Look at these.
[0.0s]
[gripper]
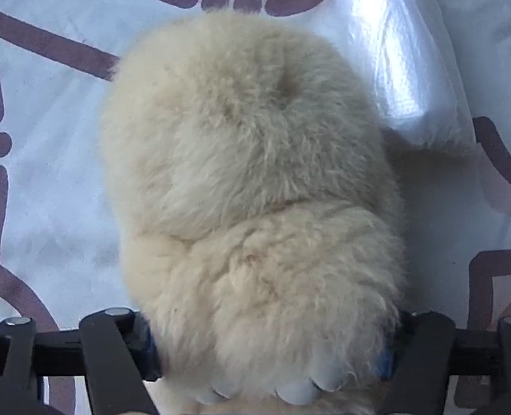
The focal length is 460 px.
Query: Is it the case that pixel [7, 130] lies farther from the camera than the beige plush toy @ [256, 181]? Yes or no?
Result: Yes
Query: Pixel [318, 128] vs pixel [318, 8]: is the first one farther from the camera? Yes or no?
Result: No
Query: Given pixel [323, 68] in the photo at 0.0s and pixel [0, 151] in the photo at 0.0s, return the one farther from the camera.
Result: Pixel [0, 151] in the photo at 0.0s
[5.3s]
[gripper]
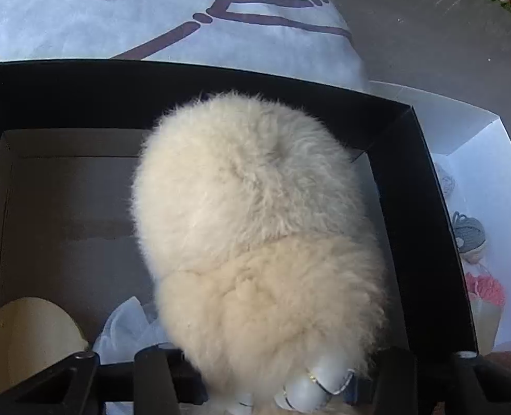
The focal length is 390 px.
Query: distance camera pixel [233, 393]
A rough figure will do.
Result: 94 mm
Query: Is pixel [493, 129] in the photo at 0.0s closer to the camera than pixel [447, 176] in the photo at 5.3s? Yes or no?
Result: Yes
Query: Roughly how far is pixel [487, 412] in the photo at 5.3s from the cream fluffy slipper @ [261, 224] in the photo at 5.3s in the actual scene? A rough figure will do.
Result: 70 mm
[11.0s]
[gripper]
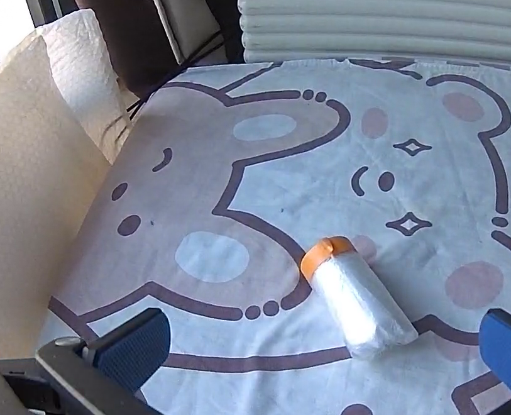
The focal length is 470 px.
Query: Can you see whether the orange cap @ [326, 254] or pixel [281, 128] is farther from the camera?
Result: Pixel [281, 128]
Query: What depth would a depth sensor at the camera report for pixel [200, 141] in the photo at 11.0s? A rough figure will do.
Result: 492 mm
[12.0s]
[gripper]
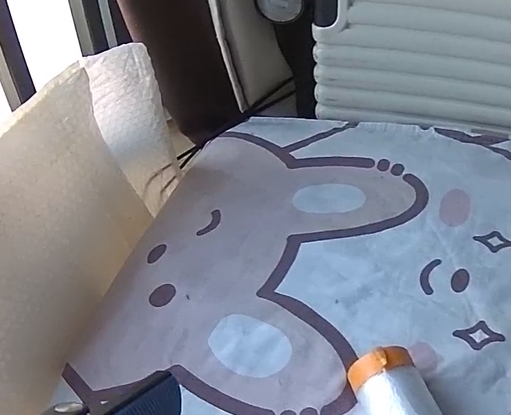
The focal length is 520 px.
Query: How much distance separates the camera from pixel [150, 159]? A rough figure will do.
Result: 550 mm
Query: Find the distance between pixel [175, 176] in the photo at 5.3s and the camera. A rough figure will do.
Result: 108 mm
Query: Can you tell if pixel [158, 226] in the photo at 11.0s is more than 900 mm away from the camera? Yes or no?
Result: No
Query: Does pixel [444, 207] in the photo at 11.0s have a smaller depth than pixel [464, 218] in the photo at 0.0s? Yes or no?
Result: No
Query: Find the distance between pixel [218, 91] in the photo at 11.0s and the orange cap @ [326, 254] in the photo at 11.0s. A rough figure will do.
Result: 291 mm
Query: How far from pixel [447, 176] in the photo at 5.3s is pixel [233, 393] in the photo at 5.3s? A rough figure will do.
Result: 501 mm
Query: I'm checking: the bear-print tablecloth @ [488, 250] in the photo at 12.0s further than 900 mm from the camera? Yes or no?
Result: No
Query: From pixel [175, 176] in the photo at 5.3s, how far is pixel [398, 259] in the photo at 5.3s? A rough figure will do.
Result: 126 mm
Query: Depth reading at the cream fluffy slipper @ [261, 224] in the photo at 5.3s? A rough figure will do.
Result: 101 mm
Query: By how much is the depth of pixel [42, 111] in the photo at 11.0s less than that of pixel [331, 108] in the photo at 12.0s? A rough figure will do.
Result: 135 mm
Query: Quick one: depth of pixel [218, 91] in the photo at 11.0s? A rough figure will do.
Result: 541 mm
